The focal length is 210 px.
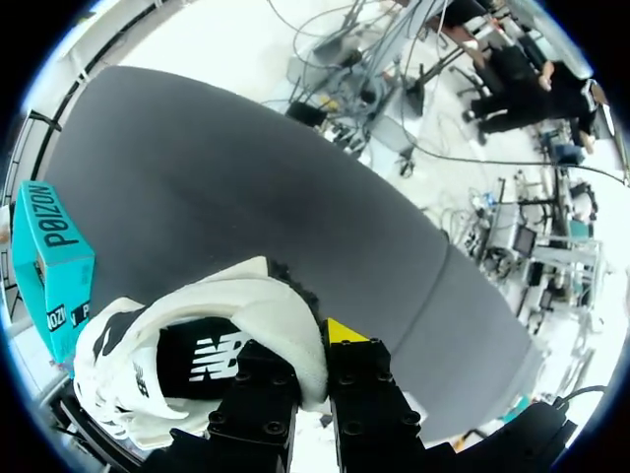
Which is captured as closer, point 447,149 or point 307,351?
point 307,351

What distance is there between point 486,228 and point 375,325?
1.673 m

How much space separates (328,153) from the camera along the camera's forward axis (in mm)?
334

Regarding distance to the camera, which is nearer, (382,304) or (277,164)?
(277,164)

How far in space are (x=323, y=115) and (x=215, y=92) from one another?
79.6cm

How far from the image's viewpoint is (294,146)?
322 mm

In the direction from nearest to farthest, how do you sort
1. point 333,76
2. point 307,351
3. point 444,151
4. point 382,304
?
1. point 307,351
2. point 382,304
3. point 333,76
4. point 444,151

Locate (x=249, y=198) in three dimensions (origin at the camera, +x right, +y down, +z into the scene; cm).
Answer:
(-10.5, -6.8, 31.4)

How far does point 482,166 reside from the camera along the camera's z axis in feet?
4.455

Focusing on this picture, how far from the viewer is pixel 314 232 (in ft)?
1.103

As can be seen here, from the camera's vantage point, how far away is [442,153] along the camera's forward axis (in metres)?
1.252

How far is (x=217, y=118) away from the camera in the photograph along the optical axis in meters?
0.293

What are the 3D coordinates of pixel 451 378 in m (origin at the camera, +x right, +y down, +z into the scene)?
(0.426, 0.431, 0.442)

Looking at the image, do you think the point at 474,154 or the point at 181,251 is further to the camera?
the point at 474,154

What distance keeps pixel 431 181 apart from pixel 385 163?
17.36 inches

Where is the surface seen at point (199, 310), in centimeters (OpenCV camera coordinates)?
(-5.3, 3.2, 8.1)

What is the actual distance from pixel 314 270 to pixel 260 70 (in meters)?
1.359

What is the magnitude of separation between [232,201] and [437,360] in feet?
1.968

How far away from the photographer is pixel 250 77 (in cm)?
96.4

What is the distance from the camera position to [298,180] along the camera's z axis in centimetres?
32.7

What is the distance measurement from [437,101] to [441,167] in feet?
2.084

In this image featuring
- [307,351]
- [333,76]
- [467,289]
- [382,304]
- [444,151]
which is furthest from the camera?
[444,151]

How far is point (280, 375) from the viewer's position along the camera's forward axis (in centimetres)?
7.1
